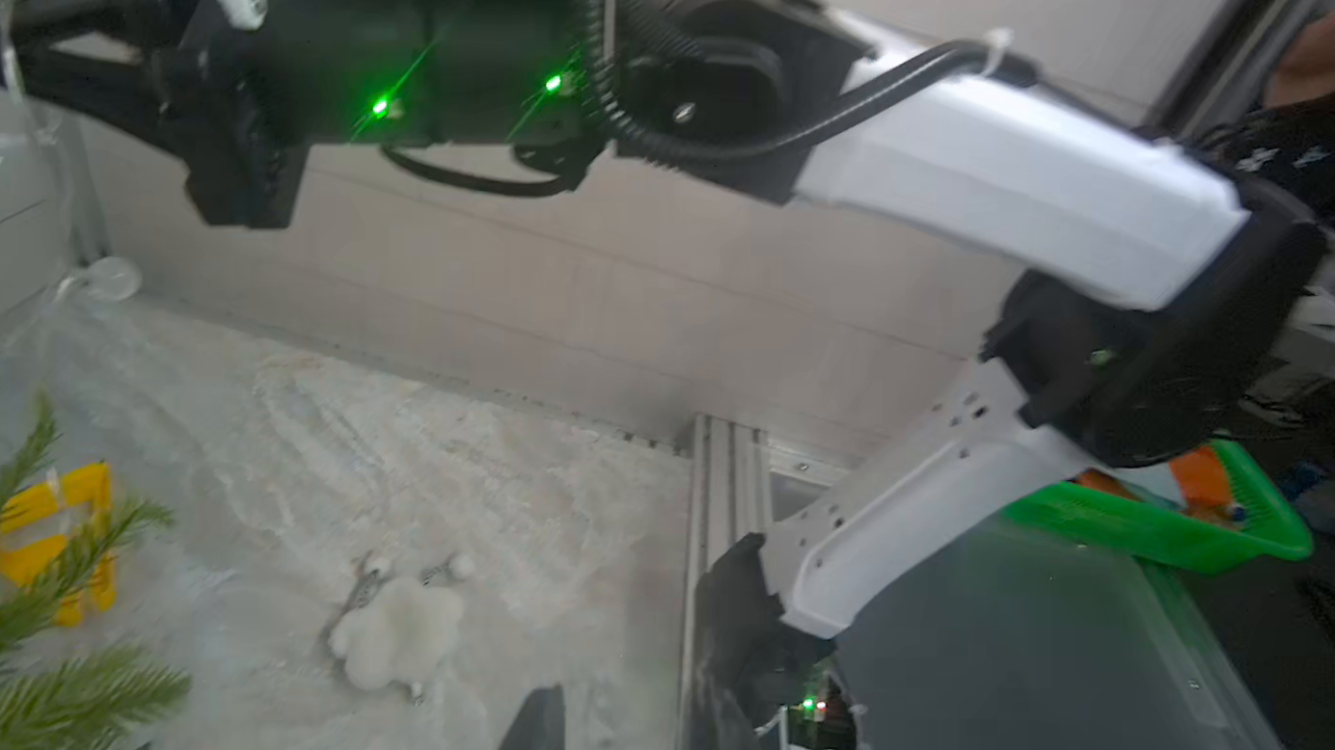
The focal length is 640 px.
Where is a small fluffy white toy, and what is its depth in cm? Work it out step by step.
Position in the image: (392, 637)
Endpoints: (357, 608), (439, 661)
Span in pixels = sqrt((439 - 357)**2 + (661 - 608)**2) = 98 px
Real span ~ 7.2 cm
Distance = focal length * real span / span in pixels = 640 * 7.2 / 98 = 47.0 cm
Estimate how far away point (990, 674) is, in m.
0.61
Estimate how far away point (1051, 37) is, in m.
0.52
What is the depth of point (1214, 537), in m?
0.70
